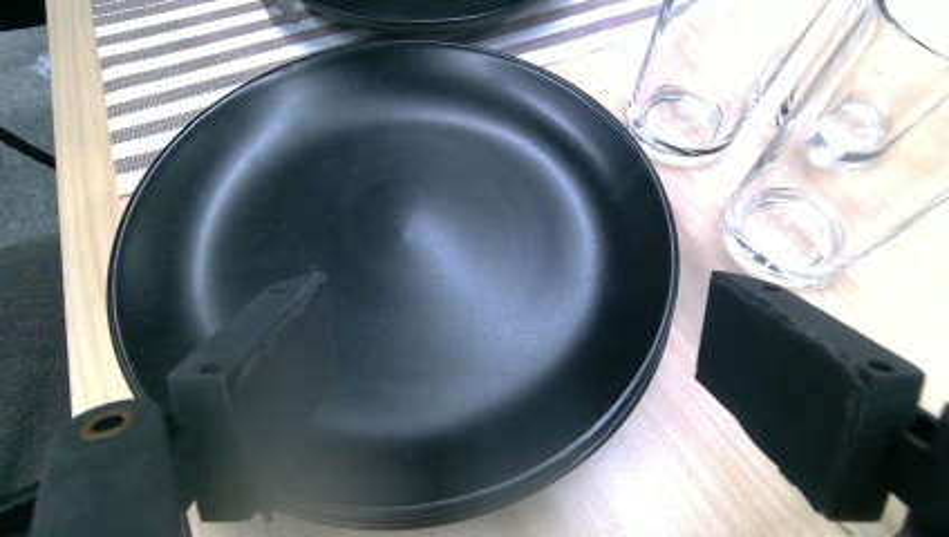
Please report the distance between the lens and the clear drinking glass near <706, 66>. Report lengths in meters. approximately 0.203 m
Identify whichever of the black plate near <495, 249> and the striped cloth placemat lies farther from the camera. the striped cloth placemat
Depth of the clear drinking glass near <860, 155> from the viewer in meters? approximately 0.155 m
